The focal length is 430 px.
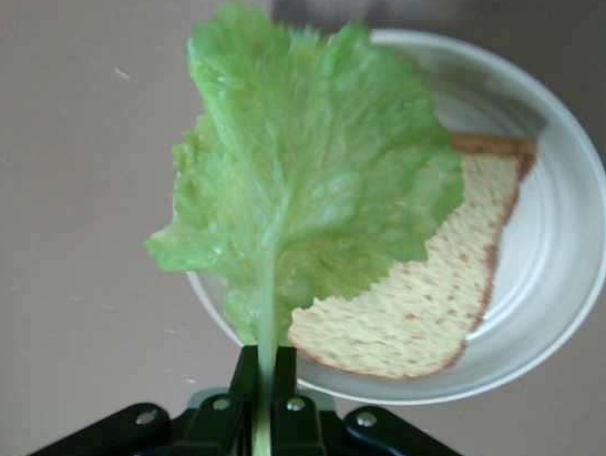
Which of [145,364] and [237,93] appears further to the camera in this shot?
[145,364]

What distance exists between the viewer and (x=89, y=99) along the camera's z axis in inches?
9.02

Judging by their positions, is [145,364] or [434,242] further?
[145,364]

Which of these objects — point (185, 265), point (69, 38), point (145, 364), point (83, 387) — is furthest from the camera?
point (83, 387)

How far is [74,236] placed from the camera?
282 millimetres

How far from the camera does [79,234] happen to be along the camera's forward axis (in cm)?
28.0

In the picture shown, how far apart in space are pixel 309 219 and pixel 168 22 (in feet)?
0.408

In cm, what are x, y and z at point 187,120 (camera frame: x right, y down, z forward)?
(-6.0, -5.6, 22.2)

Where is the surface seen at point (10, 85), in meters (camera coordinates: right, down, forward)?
(-0.165, -0.080, 0.236)

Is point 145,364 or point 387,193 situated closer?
point 387,193

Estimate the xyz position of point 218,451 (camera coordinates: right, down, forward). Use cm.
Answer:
(-1.8, 4.9, 9.4)

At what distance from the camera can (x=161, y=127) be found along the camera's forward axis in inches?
8.96

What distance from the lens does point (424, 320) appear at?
0.714 ft

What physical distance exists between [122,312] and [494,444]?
10.66 inches

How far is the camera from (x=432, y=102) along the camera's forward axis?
0.155 m

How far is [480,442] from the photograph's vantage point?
0.289 meters

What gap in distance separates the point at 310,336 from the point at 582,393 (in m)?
0.163

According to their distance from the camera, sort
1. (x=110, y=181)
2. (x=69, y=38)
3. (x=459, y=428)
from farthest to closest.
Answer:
1. (x=459, y=428)
2. (x=110, y=181)
3. (x=69, y=38)

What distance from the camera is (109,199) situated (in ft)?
0.852

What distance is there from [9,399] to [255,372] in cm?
38.9

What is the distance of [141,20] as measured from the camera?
0.202 meters

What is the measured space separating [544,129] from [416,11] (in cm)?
7.1

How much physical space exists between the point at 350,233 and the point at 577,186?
0.100m
